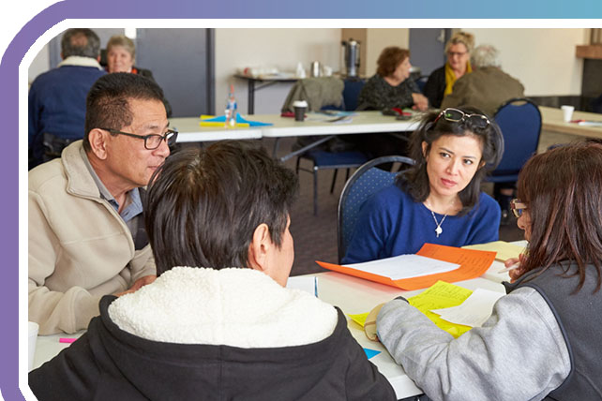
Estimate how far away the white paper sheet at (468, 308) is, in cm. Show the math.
Edges: (448, 322), (504, 294)
Real size ≈ 14.3 cm
Size in the image = √((504 − 448)² + (322 − 294)²) = 63 px
Focal length ≈ 740 px
Distance from the camera = focal length × real size / size in the image = 740 × 14.3 / 63 = 168.0 cm
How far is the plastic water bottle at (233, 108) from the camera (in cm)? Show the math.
Edges: (232, 84), (232, 126)
Real size ≈ 25.8 cm
Size in the image = 126 − 84 = 42 px
Distance from the camera = focal length × real size / size in the image = 740 × 25.8 / 42 = 454.6 cm
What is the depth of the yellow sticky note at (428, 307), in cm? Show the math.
Edges: (407, 298), (467, 298)
Real size ≈ 14.3 cm
Size in the image = 467 − 407 = 60 px
Distance from the camera = focal length × real size / size in the image = 740 × 14.3 / 60 = 176.4 cm
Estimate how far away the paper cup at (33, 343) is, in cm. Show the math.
Edges: (31, 321), (31, 369)
Real size ≈ 8.1 cm
Size in the image = 369 − 321 = 48 px
Distance from the camera = focal length × real size / size in the image = 740 × 8.1 / 48 = 124.9 cm
